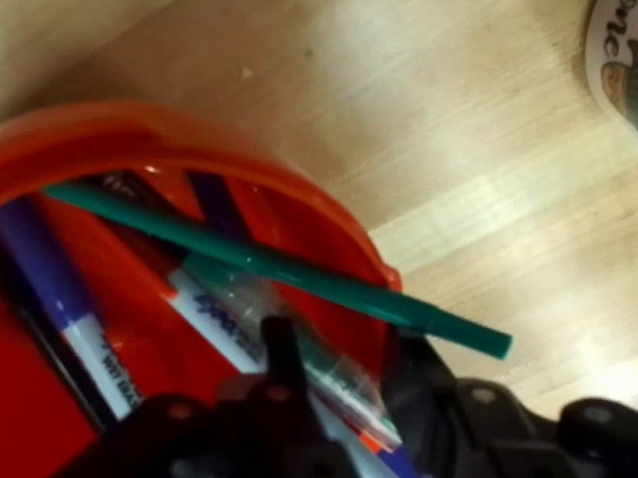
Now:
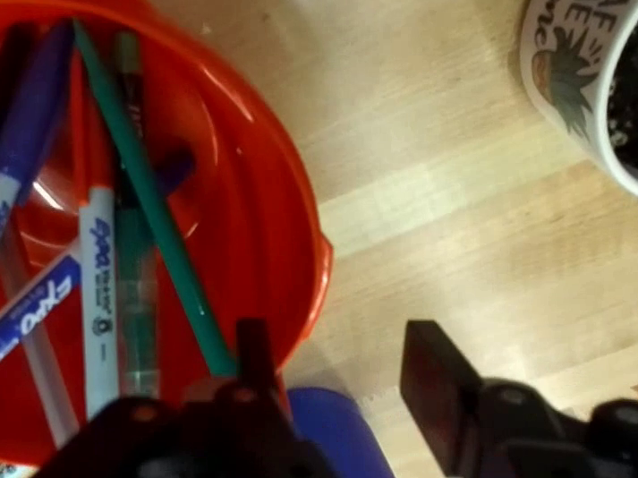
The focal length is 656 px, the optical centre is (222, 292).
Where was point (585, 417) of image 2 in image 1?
out of view
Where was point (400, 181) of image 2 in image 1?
[459, 196]
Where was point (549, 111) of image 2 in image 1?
[621, 120]
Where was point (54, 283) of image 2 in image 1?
moved
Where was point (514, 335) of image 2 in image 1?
[583, 329]
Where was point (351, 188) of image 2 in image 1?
[407, 210]
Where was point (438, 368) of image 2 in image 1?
on the gripper
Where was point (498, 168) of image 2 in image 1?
[563, 173]
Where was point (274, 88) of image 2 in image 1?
[321, 122]
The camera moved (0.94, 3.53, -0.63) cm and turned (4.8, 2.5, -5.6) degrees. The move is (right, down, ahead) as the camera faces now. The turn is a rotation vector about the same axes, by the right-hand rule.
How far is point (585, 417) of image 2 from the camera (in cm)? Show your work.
In image 1: out of view, so can't triangulate
Depth by eye ~ 32.4 cm
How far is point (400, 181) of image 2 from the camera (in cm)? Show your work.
In image 1: (459, 196)
Lens distortion: small
Without the rotation = (459, 196) rotated by (-4.8, -2.5, 5.6) degrees = (431, 274)
Shift in y = 274 - 181 = 93 px
Pixels from centre = 274 - 292 = -18 px
Depth = (focal length * move down - pixels from centre * move ahead) / shift = (656 * 3.53 - (-18) * (-0.63)) / 93 = (2315.68 - 11.34) / 93 = 2304.34 / 93 = 24.8 cm
